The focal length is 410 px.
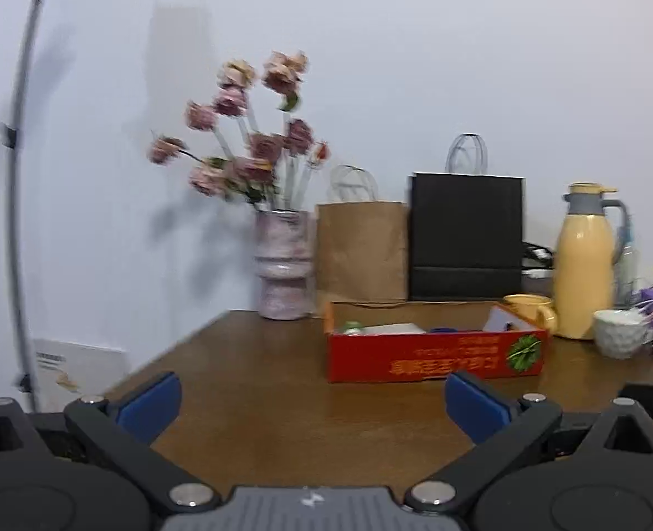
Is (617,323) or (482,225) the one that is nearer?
(617,323)

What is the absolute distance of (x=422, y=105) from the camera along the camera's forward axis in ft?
3.047

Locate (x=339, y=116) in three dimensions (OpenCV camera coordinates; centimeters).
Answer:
(3.3, -35.9, 95.3)

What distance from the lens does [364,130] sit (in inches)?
37.44

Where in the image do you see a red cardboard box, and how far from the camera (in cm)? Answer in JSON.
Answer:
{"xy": [436, 354], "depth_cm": 54.0}

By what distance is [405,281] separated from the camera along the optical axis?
0.891 meters

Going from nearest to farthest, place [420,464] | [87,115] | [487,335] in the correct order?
[420,464], [487,335], [87,115]

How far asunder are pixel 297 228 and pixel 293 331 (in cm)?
22.1

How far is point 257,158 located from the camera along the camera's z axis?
77.3 centimetres

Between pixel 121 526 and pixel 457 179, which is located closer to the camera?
pixel 121 526

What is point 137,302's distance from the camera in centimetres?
106.3

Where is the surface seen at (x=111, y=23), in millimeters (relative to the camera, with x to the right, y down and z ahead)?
(-652, -745, 984)

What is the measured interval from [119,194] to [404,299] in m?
0.803

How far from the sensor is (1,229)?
1096mm

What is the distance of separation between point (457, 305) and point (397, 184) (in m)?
0.340

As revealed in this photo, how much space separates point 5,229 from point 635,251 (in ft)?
6.259

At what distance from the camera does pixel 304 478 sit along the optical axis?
32.7 cm

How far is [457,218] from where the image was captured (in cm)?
84.3
